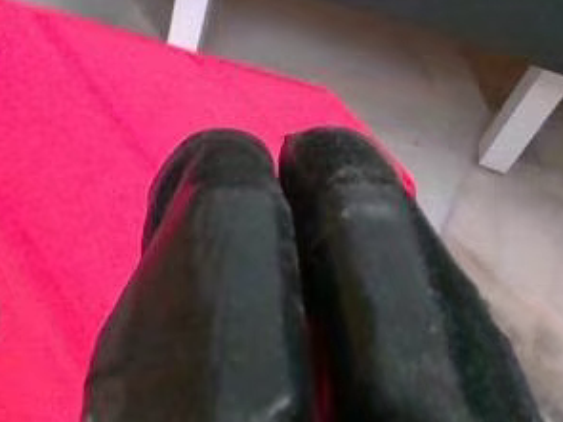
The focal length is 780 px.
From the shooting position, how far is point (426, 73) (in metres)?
1.054

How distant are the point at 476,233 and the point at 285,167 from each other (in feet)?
2.761

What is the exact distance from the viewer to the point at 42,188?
0.233 metres

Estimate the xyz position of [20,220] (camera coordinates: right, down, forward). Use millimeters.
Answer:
(-78, 3, 224)

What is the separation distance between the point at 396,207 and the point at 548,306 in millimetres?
840

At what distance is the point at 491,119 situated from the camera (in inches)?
40.45

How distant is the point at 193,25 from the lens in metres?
0.860

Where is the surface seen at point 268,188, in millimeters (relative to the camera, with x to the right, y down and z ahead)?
(-1, -2, 72)

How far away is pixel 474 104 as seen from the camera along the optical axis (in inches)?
40.92

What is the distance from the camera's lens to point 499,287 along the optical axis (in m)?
0.863

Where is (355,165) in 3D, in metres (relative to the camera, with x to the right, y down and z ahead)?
(0.007, -0.005, 0.078)

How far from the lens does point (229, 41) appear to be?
98.6 cm

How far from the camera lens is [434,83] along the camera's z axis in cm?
104.7

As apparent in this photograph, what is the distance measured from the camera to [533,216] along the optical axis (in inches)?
36.94

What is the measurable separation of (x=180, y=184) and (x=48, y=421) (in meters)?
0.133

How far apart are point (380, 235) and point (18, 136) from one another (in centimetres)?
20.0
